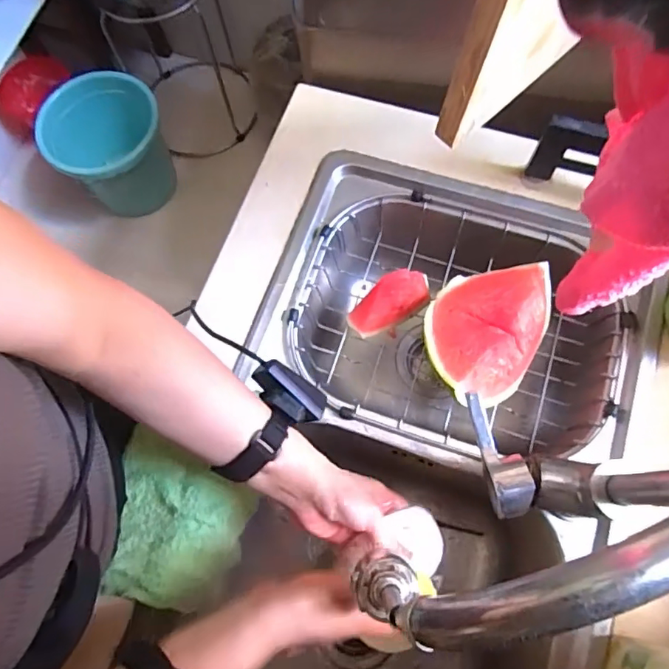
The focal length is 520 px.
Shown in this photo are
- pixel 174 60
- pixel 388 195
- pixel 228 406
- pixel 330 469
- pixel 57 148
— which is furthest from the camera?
pixel 174 60

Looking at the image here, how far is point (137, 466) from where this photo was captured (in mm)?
531

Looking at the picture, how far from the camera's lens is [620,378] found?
1.801 ft

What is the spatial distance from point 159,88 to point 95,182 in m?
0.67

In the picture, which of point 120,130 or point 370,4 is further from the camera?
point 120,130

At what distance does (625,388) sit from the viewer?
546 millimetres

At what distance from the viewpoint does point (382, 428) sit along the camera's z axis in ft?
1.79

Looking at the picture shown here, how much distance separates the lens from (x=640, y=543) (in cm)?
21.0

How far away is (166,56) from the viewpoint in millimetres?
1826

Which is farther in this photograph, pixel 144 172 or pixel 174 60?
pixel 174 60

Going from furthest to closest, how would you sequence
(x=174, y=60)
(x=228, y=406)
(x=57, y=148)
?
(x=174, y=60) → (x=57, y=148) → (x=228, y=406)

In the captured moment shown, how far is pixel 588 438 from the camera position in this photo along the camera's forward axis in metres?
0.53

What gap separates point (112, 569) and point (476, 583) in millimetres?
445

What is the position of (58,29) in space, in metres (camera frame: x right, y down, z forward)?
(-0.826, -0.913, 1.544)

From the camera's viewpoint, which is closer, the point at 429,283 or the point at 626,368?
the point at 626,368

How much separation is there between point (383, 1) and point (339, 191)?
0.723 ft

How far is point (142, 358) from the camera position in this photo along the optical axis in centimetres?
36.9

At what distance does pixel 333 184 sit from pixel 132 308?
34.2 centimetres

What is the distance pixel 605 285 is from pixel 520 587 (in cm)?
13.2

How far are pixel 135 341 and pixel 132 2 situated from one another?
1.26 metres

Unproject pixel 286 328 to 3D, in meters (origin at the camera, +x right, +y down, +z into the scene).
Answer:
(-0.054, -0.007, 0.585)

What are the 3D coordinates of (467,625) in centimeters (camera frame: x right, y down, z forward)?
(6.0, 13.0, 23.1)

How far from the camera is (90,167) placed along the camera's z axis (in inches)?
53.69
